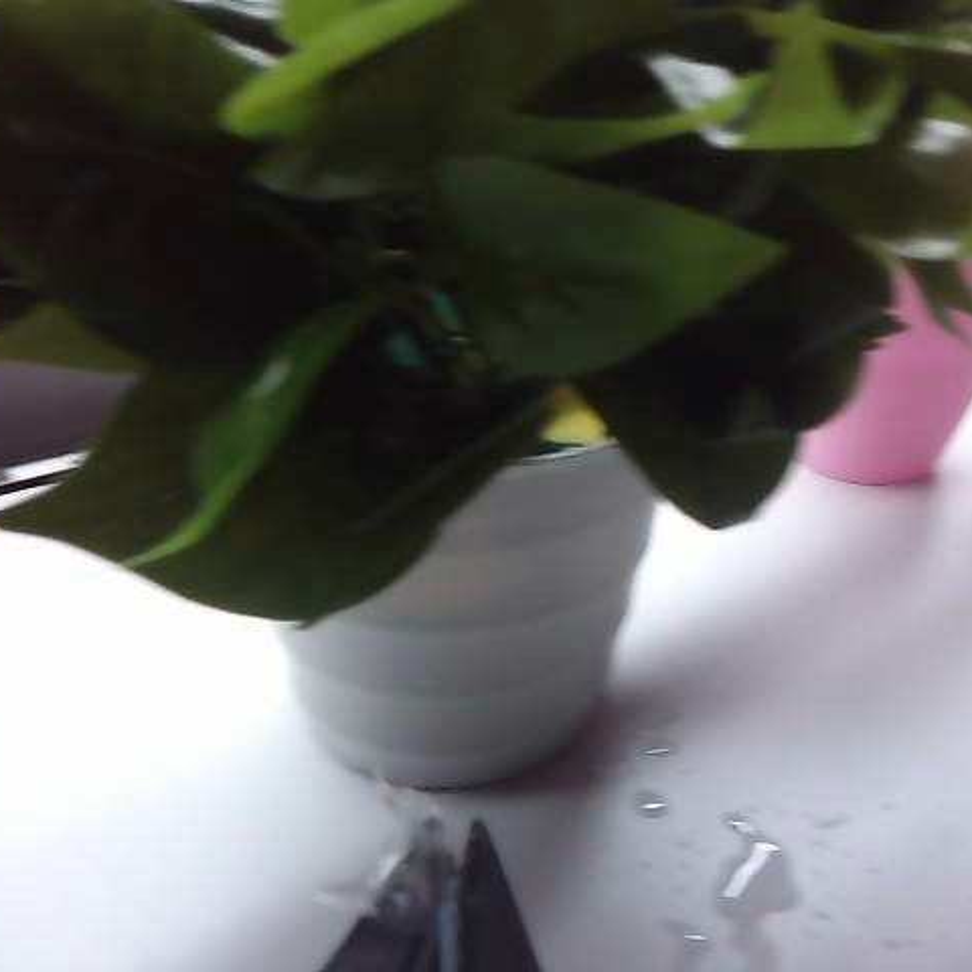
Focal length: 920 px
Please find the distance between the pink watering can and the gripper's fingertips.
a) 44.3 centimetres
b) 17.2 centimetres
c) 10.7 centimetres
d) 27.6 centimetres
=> a
